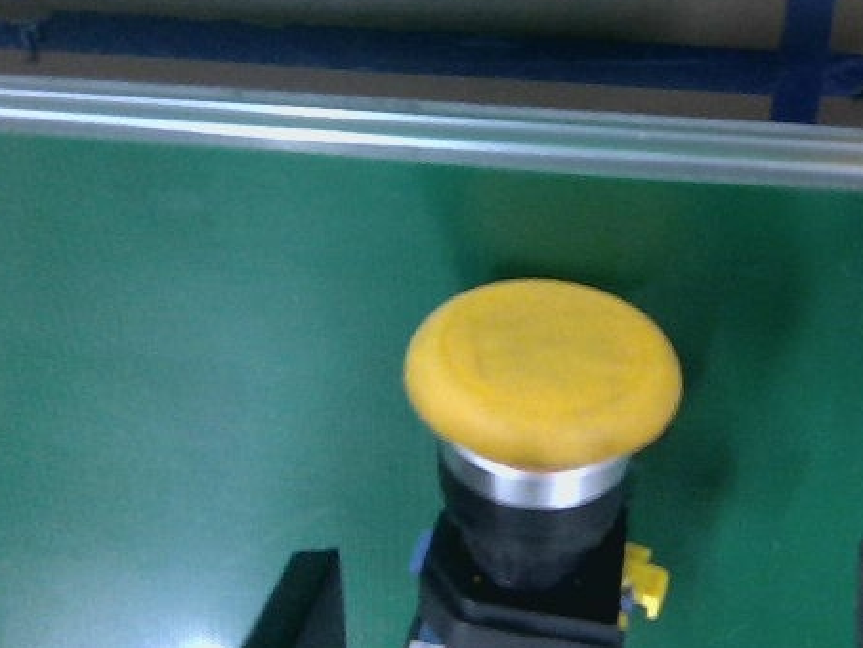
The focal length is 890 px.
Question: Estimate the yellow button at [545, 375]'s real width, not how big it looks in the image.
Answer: 4.2 centimetres

